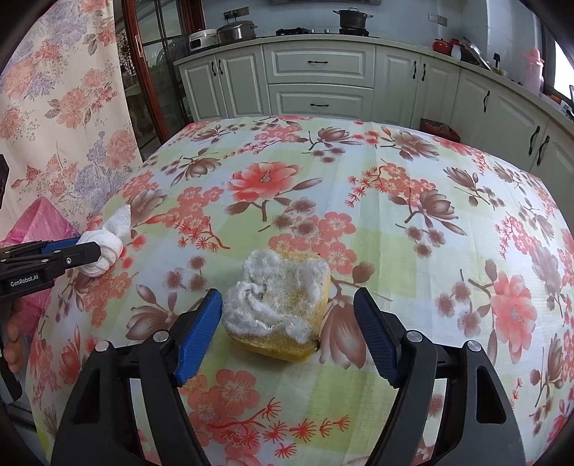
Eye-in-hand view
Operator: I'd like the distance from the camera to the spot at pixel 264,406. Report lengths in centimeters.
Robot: 10.4
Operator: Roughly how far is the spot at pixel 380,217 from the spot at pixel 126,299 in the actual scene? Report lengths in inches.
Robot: 9.6
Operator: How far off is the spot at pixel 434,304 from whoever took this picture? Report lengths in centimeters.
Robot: 13.1
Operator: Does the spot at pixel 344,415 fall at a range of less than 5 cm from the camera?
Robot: no
